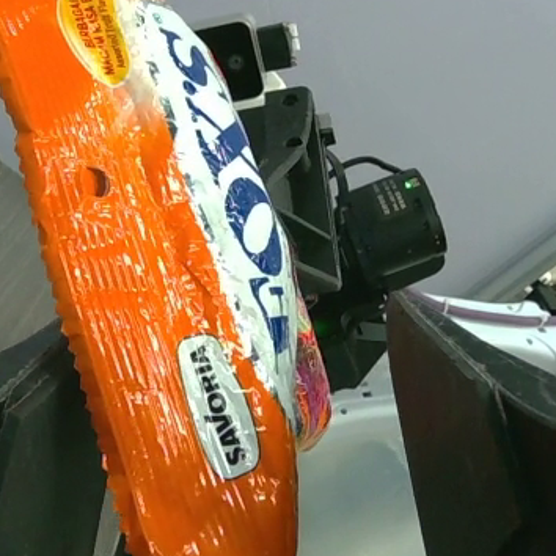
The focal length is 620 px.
Input: What is the current distance between the fingertips and the orange-red bag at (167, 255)? In cm, please.
Output: About 5.2 centimetres.
